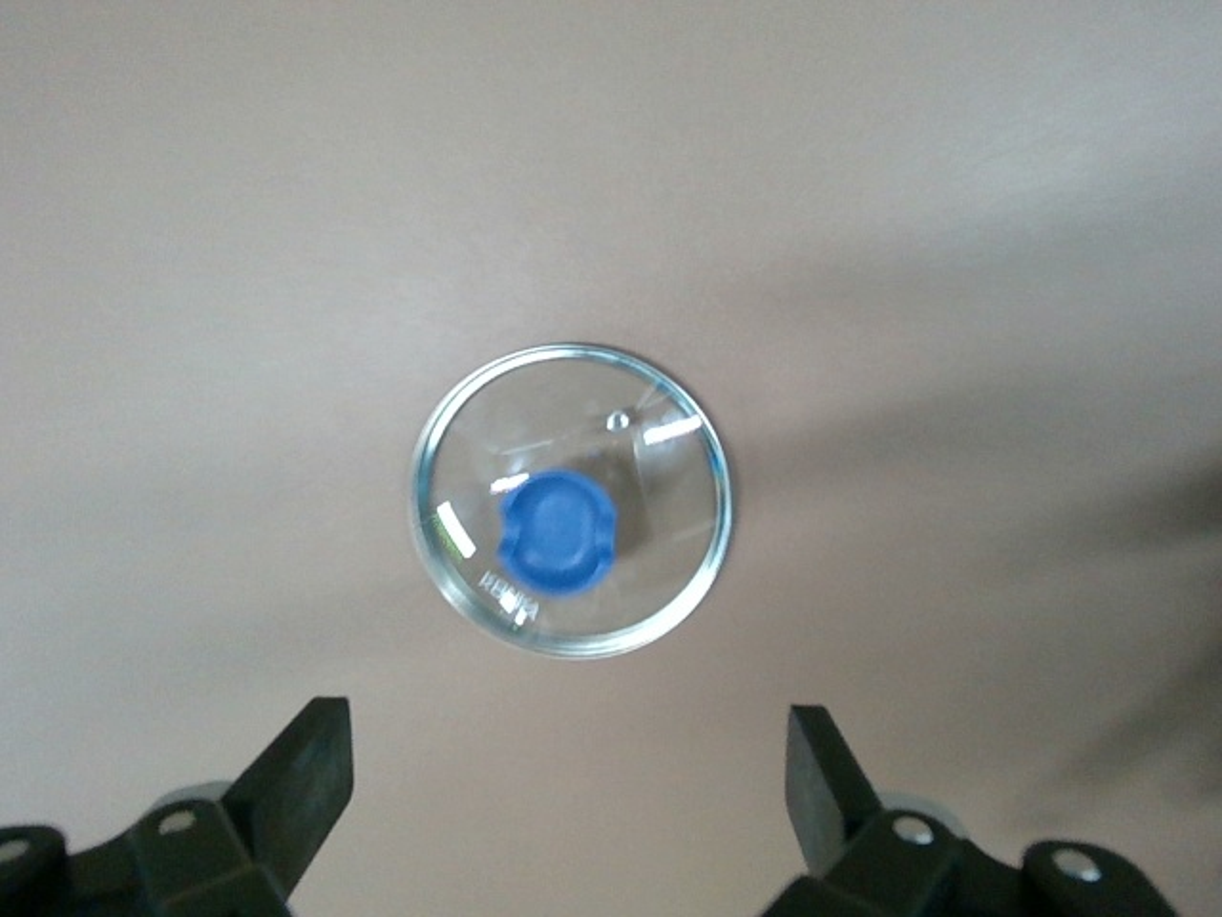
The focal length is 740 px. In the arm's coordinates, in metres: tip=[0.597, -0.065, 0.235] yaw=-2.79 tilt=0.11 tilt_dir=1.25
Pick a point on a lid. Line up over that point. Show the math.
Lid: pixel (650, 480)
Where the gripper would land: (629, 503)
Offset right in the image ≈ 0.011 m
Offset up in the image ≈ 0.013 m
Image right, in the arm's axes = (cos(yaw), sin(yaw)) = (cos(-2.79), sin(-2.79)) = (-0.939, -0.344)
Image up, in the arm's axes = (-sin(yaw), cos(yaw)) = (0.344, -0.939)
Move = offset right × image right + offset up × image up = 0.011 × (-0.939, -0.344) + 0.013 × (0.344, -0.939) = (-0.006, -0.016) m
New position = tip + move = (0.597, -0.065) + (-0.006, -0.016) = (0.591, -0.081) m
Distance to move = √((-0.006)² + (-0.016)²) = 0.017 m
Already lined up (within 0.02 m)? 0.017 < 0.02, so yes
